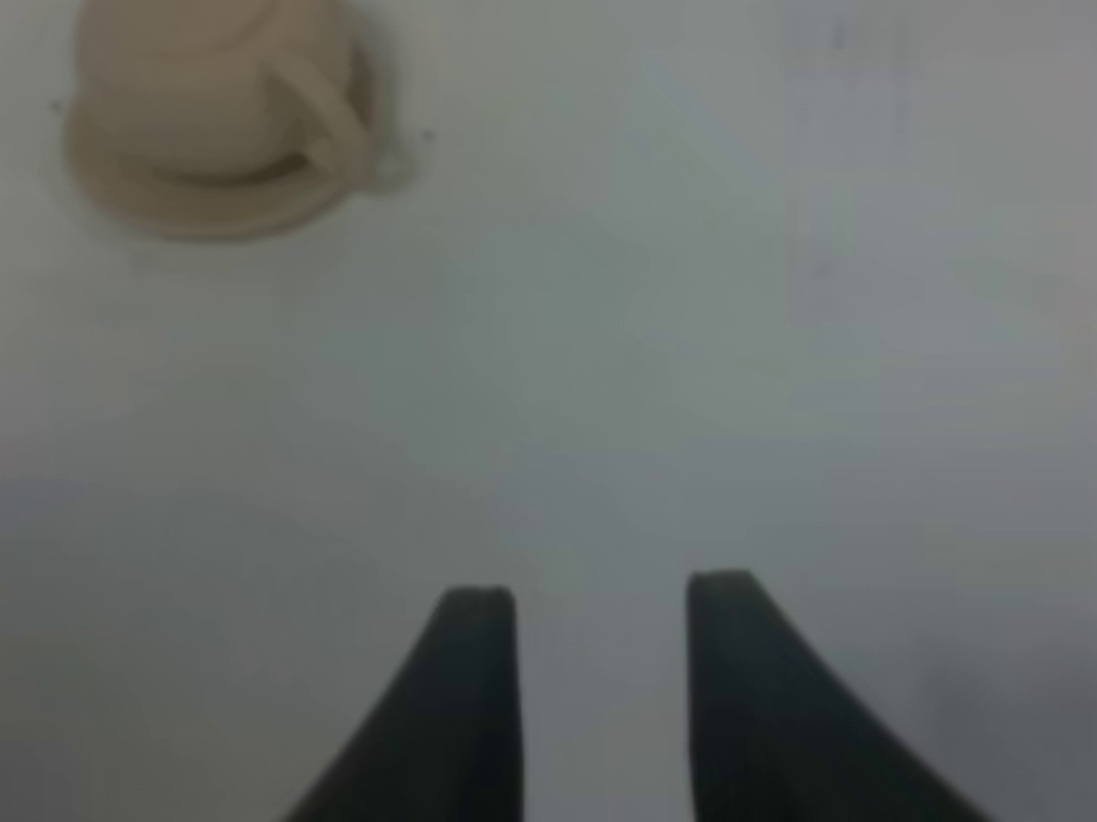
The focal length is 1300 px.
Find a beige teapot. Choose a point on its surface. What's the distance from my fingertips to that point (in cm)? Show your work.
Where the fingertips would meet: pixel (575, 634), depth ≈ 12.0 cm
Beige teapot: pixel (215, 125), depth ≈ 40.9 cm
Forward = object depth − fingertip depth = 40.9 − 12.0 = 28.9 cm
Right of the fingertips ≈ -10.6 cm
Down from the fingertips ≈ -8.7 cm
Distance = √(forward² + right² + down²) = √(28.9² + (-10.6)² + (-8.7)²) = 32.0 cm
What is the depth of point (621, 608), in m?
0.372
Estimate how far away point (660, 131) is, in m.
0.463
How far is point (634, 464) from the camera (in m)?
0.396
